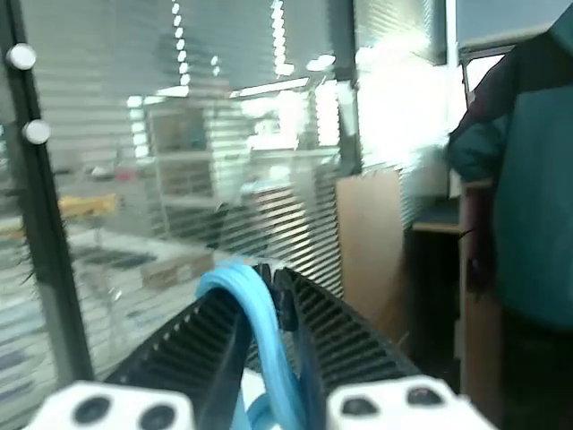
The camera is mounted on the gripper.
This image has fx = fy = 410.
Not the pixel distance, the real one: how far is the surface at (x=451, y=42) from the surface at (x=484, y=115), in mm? 1026mm
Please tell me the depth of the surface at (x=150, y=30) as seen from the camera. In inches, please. 27.2in
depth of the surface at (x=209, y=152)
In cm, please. 80.1cm
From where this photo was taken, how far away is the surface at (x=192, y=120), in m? 0.765m
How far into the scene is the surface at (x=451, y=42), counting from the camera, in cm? 161.7cm
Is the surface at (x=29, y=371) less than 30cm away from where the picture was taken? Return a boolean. false
